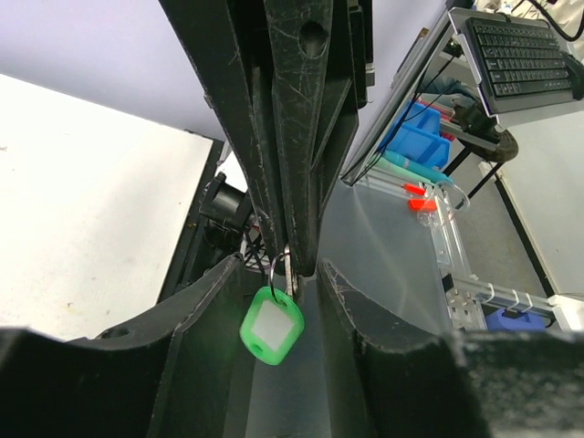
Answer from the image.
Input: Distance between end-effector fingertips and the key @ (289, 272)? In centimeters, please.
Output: 1.9 cm
